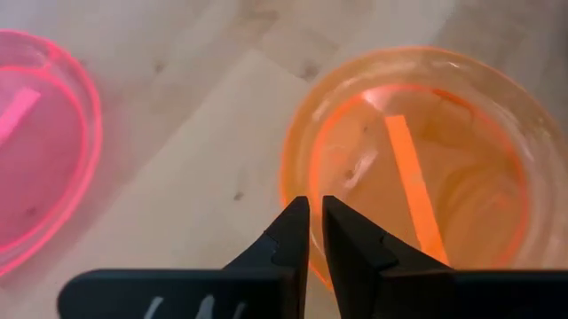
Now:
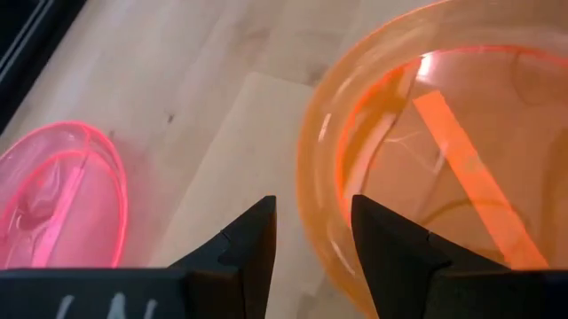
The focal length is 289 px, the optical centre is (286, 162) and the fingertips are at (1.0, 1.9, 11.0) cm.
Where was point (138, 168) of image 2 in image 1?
[110, 107]
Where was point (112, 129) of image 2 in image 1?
[84, 59]
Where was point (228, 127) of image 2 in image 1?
[219, 94]
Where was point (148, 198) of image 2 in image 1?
[118, 141]
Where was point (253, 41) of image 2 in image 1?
[261, 20]
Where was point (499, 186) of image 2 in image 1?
[429, 199]
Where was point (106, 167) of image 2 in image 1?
[73, 96]
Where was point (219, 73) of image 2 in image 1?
[220, 39]
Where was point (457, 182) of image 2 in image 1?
[402, 189]
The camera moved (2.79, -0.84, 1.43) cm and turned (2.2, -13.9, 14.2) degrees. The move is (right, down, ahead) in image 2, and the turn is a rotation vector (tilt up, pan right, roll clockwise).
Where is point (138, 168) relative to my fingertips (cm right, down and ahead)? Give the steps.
Match in image 1: (110, 107)
Lens distortion: small
With the camera's turn undone = (110, 107) rotated by (-2.2, 13.9, -14.2) degrees = (189, 155)
Shift in x = 189 - 138 = 51 px
Pixels from centre = 189 - 286 = -97 px
Depth = (focal length * move right - pixels from centre * move ahead) / shift = (289 * 2.79 - (-97) * 1.43) / 51 = (806.31 - (-138.71)) / 51 = 945.02 / 51 = 18.5 cm
Right of the camera = (x - centre x) * depth / focal length = (138 - 286) * 18.5 / 289 = -9.5 cm
Down from the camera = (y - centre y) * depth / focal length = (168 - 162) * 18.5 / 289 = 0.4 cm
Offset = (right, down, depth) - fingertips = (-9.5, 0.4, 18.5) - (1.0, 1.9, 11.0) = (-10.5, -1.5, 7.5) cm
Would closing now pinch that exact spot? no
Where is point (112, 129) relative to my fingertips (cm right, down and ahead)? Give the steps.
Match in image 1: (84, 59)
Lens distortion: small
With the camera's turn undone = (84, 59) rotated by (-2.2, 13.9, -14.2) degrees = (161, 121)
Shift in x = 161 - 112 = 49 px
Pixels from centre = 161 - 286 = -125 px
Depth = (focal length * move right - pixels from centre * move ahead) / shift = (289 * 2.79 - (-125) * 1.43) / 49 = (806.31 - (-178.75)) / 49 = 985.06 / 49 = 20.1 cm
Right of the camera: about -12.3 cm
Down from the camera: about -2.3 cm
Offset = (right, down, depth) - fingertips = (-12.3, -2.3, 20.1) - (1.0, 1.9, 11.0) = (-13.3, -4.2, 9.1) cm
Would closing now pinch that exact spot? no
